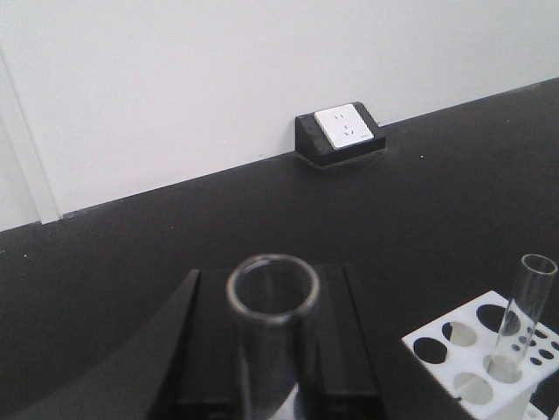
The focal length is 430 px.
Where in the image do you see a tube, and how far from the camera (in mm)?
x=272, y=359, 84 mm
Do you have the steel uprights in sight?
no
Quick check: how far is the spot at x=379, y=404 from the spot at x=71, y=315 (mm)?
481
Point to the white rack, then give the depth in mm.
x=447, y=367, 288 mm
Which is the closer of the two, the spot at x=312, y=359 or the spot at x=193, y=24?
spot at x=312, y=359
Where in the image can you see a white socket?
x=345, y=126
